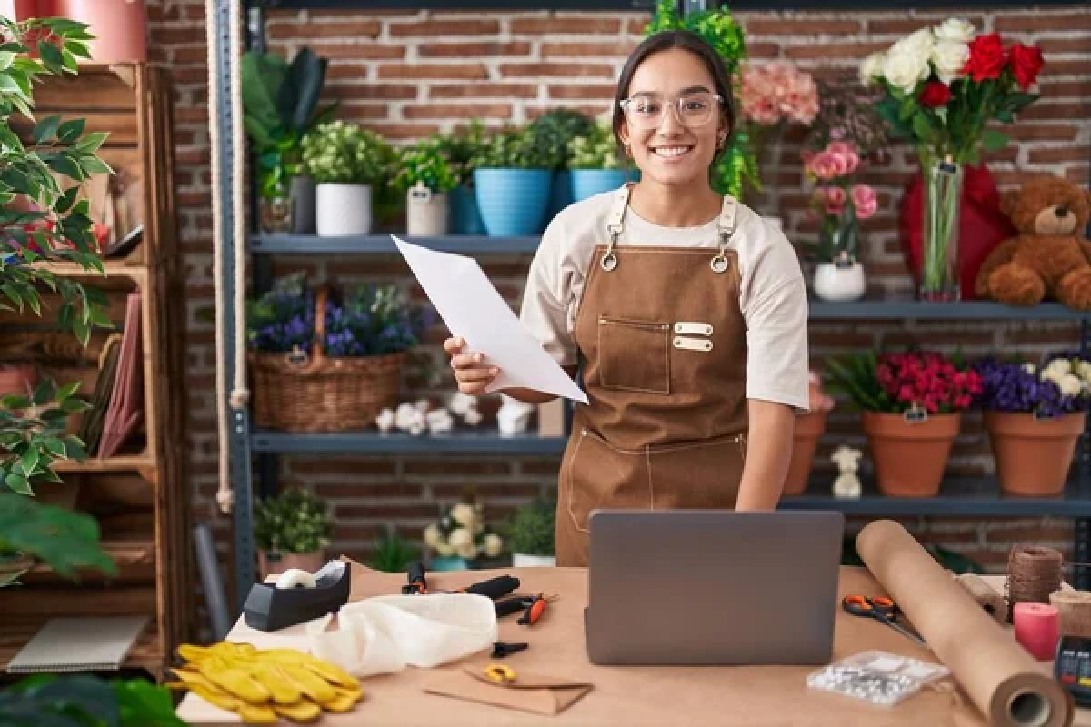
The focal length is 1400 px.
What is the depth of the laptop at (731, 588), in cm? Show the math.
Edges: (588, 588), (838, 588)
Physical size parallel to the image plane ≈ 29.7 cm
Apparent size = 838 − 588 = 250 px
Distance = focal length × physical size / apparent size = 1400 × 29.7 / 250 = 166.3 cm
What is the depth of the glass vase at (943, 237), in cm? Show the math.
Edges: (943, 157), (938, 301)
Physical size parallel to the image plane ≈ 37.3 cm
Apparent size = √((943 − 938)² + (301 − 157)²) = 144 px
Distance = focal length × physical size / apparent size = 1400 × 37.3 / 144 = 362.6 cm
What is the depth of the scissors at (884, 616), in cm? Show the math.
Edges: (841, 605), (922, 639)
Physical size parallel to the image plane ≈ 12.2 cm
Apparent size = √((922 − 841)² + (639 − 605)²) = 88 px
Distance = focal length × physical size / apparent size = 1400 × 12.2 / 88 = 194.1 cm
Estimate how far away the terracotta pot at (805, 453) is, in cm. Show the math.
Edges: (813, 411), (797, 495)
Physical size parallel to the image plane ≈ 22.6 cm
Apparent size = √((813 − 797)² + (495 − 411)²) = 86 px
Distance = focal length × physical size / apparent size = 1400 × 22.6 / 86 = 367.9 cm
